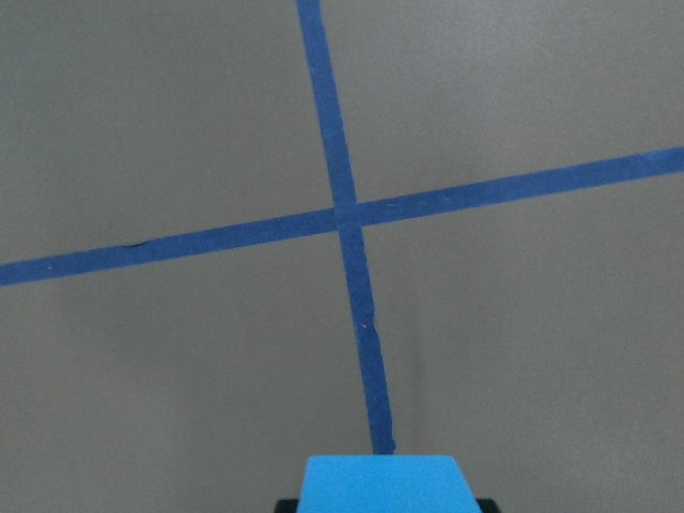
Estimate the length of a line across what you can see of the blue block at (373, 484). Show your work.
Real size ≈ 4.7 cm
Opposite edges: (304, 484), (466, 484)
Apparent size = 466 − 304 = 162 px
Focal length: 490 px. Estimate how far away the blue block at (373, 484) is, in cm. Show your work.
Distance = focal length × real size ÷ apparent size = 490 × 4.7 ÷ 162 = 14.2 cm
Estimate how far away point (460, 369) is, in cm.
20.6
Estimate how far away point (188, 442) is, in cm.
21.8
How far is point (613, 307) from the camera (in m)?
0.200
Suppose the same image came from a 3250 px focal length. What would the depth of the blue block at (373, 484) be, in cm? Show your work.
Distance = focal length × real size ÷ apparent size = 3250 × 4.7 ÷ 162 = 94.3 cm
